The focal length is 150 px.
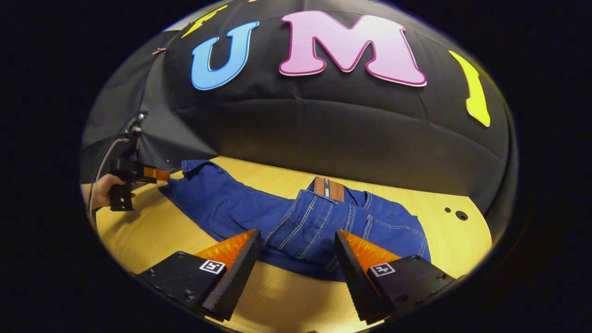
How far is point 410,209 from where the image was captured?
11.32 inches

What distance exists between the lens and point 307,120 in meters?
0.383

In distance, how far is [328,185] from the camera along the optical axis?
28.2cm

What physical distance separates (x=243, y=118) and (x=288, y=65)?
0.258 meters

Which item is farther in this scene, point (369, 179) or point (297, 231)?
point (369, 179)

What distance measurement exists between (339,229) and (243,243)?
0.463 feet

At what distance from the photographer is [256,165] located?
565 mm

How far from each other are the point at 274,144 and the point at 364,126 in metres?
0.290

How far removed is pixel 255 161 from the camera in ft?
1.878

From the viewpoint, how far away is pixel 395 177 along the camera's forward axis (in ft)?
1.227

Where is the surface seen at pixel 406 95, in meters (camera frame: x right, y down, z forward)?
(0.262, -0.202, 0.239)

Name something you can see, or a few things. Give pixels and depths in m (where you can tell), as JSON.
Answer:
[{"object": "black cloth wall", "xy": [323, 129], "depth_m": 0.380}, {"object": "wooden table", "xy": [286, 296]}]

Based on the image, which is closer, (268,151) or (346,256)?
(346,256)

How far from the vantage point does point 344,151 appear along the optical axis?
0.397 meters

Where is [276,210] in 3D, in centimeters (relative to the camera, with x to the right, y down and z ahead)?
(-3.4, 7.7, 23.7)

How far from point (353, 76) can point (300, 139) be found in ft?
0.833

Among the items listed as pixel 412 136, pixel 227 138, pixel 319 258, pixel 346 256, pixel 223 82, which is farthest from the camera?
pixel 227 138

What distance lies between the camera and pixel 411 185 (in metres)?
0.360
